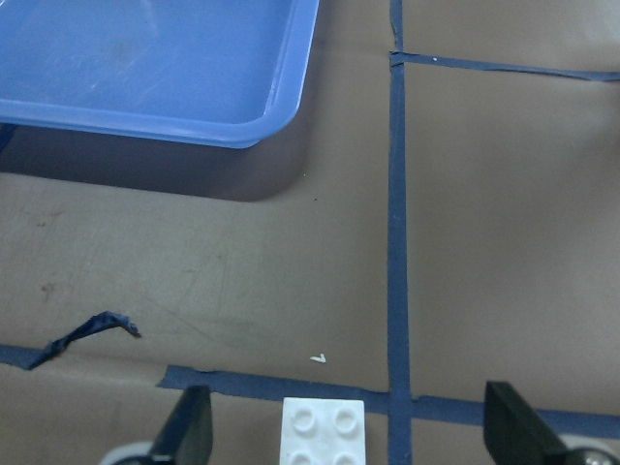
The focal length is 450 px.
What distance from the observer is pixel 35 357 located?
0.186 metres

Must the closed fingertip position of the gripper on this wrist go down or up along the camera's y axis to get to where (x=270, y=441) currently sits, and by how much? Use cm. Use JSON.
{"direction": "down", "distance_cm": 2.2}

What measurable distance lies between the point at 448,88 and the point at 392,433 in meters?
0.214

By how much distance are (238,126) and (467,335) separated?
14.9 centimetres

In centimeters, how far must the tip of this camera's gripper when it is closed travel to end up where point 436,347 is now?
5.6

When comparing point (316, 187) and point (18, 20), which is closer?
point (316, 187)

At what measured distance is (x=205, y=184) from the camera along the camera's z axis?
0.240 m

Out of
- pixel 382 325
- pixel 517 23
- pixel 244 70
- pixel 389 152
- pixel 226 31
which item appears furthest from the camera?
pixel 517 23

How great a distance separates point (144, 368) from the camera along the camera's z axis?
187 mm

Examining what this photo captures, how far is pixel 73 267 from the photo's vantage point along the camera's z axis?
0.211 metres

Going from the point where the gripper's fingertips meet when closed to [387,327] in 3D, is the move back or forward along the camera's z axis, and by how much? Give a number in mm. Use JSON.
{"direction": "forward", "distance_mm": 41}

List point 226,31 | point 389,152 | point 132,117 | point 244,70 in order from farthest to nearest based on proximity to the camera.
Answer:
point 226,31, point 244,70, point 389,152, point 132,117

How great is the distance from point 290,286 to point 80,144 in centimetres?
14.8

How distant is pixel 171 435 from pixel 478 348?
5.30 inches

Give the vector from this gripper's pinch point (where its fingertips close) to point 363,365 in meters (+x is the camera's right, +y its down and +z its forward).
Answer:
(0.010, -0.002, 0.032)

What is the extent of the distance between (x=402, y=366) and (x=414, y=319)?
0.074 feet

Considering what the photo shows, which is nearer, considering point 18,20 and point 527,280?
point 527,280

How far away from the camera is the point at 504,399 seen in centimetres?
13.4

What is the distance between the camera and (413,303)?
0.681 ft

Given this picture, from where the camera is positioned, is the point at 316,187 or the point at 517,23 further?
the point at 517,23

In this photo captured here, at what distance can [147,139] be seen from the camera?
0.842 feet

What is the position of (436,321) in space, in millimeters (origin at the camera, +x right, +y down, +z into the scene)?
(54, 41, 202)

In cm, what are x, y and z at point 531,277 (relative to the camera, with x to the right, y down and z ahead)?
(10.4, 2.3, 21.6)

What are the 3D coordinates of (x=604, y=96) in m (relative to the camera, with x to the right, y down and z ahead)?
(0.191, -0.088, 0.295)

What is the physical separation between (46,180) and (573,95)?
32.2cm

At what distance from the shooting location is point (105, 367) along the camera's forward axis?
18.5 cm

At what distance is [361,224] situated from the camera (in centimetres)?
22.8
